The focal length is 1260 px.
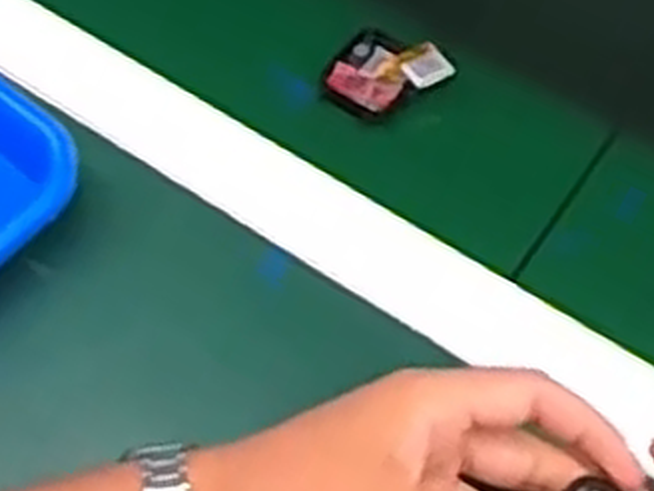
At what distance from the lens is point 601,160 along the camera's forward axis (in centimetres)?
56.4

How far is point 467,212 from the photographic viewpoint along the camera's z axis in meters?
0.551

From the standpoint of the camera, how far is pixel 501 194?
0.554 meters

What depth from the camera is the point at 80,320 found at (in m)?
0.522

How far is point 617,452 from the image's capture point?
424mm

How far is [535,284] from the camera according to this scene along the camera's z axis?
0.533 metres

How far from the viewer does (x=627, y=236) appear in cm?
54.0

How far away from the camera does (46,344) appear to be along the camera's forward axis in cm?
51.7

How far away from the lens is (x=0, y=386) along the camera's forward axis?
50.7 centimetres

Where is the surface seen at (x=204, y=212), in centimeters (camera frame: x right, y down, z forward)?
(-5.3, -1.4, 53.4)
